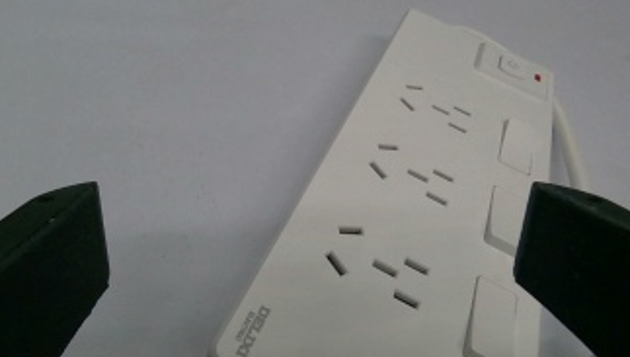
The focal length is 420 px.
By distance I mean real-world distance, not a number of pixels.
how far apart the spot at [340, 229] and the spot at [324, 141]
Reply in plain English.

The 3D distance between the spot at [340, 229] and the spot at [324, 141] comes to 6.7 cm.

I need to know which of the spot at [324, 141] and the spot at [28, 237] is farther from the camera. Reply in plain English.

Of the spot at [324, 141] and the spot at [28, 237], the one farther from the camera is the spot at [324, 141].

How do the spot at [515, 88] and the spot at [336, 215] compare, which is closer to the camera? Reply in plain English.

Of the spot at [336, 215] and the spot at [515, 88], the one nearer the lens is the spot at [336, 215].

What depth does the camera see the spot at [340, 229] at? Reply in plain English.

The camera depth at the spot at [340, 229] is 13.8 cm.

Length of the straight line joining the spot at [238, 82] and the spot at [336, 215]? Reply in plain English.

The spot at [238, 82] and the spot at [336, 215] sit about 9.8 cm from each other.

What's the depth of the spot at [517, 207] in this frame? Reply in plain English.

The spot at [517, 207] is at a depth of 16.4 cm.

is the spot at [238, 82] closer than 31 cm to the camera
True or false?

True.

